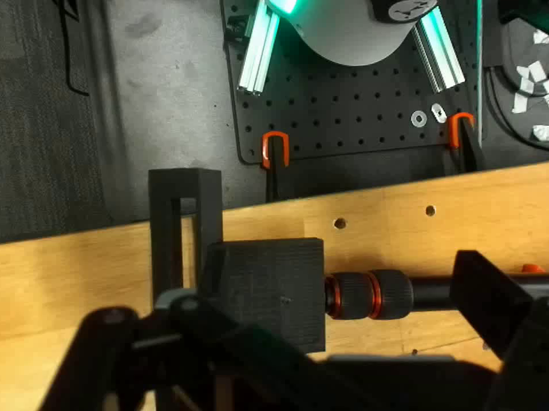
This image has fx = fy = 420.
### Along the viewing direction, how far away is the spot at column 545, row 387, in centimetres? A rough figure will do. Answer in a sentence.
From where the picture was taken, the spot at column 545, row 387 is about 8 centimetres away.

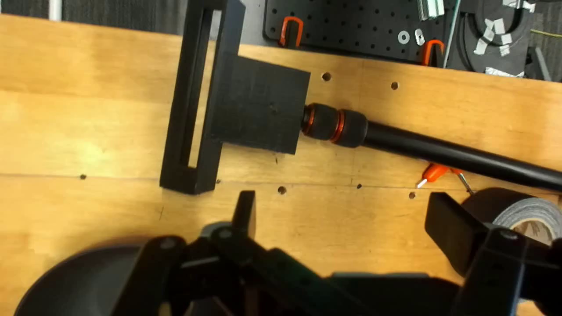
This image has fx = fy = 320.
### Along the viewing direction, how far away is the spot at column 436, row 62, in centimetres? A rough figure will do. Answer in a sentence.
From where the picture was taken, the spot at column 436, row 62 is about 49 centimetres away.

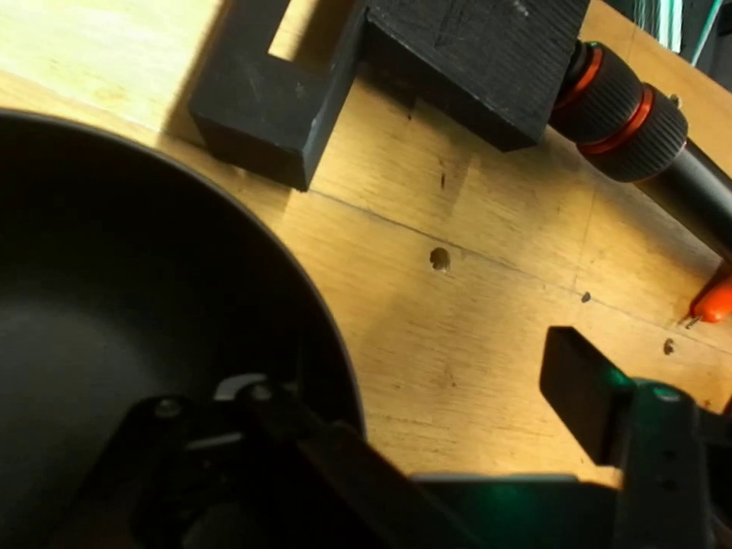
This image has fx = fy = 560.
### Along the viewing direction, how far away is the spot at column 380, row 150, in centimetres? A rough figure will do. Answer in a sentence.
From where the picture was taken, the spot at column 380, row 150 is about 22 centimetres away.

